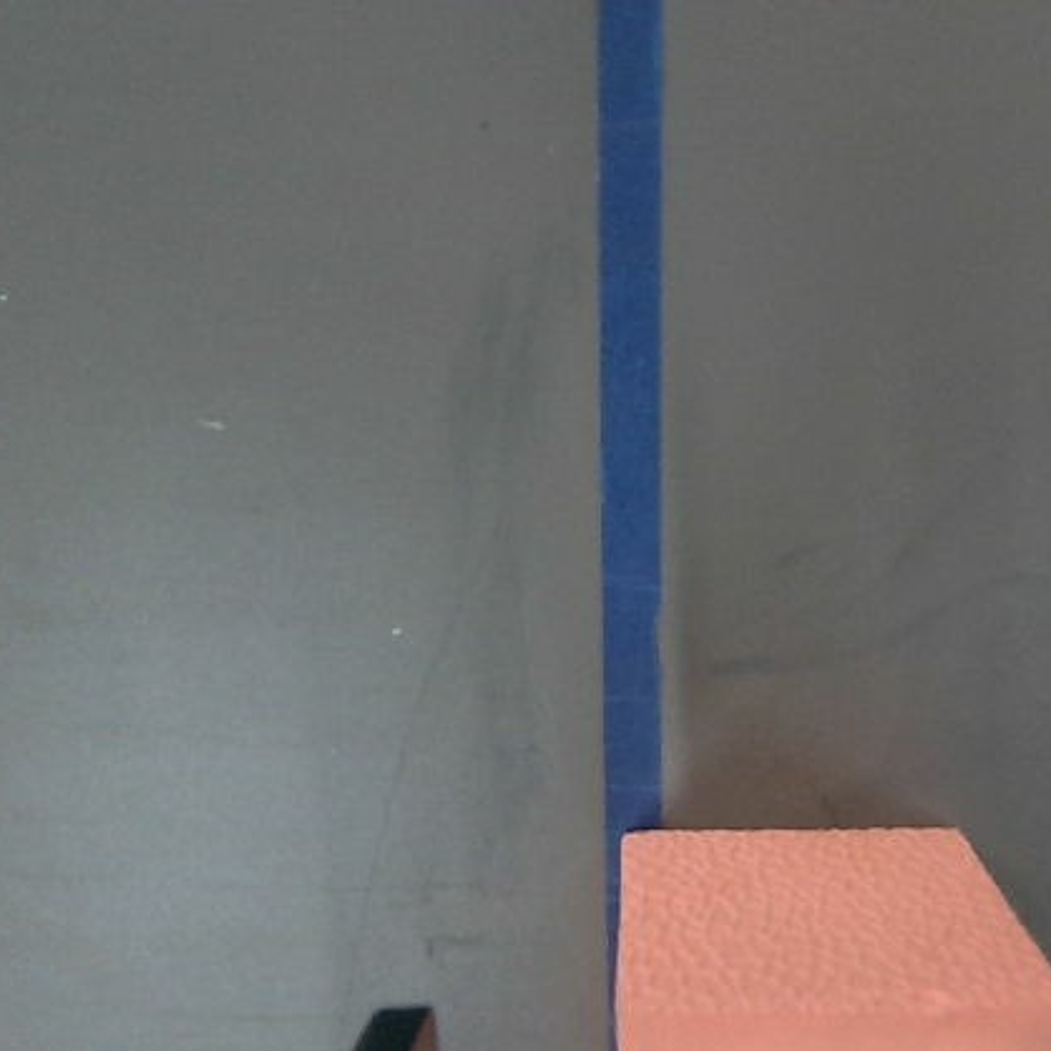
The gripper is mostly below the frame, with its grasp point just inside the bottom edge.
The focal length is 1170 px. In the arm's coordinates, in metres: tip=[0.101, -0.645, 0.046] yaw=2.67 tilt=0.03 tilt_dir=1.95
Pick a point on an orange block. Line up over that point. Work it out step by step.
Orange block: at (841, 1017)
Where the gripper would land: (785, 1027)
Gap right in the image: about 0.006 m
Gap up in the image: about 0.006 m
Image right, in the arm's axes = (cos(yaw), sin(yaw)) = (cos(2.67), sin(2.67)) = (-0.891, 0.454)
Image up, in the arm's axes = (-sin(yaw), cos(yaw)) = (-0.454, -0.891)
Move = gap right * image right + gap up * image up = 0.006 * (-0.891, 0.454) + 0.006 * (-0.454, -0.891) = (-0.008, -0.003) m
New position = tip + move = (0.101, -0.645) + (-0.008, -0.003) = (0.093, -0.648) m
Distance to move = sqrt((-0.008)^2 + (-0.003)^2) = 0.009 m
Lined up already (within 0.02 m)? 0.009 < 0.02, so yes
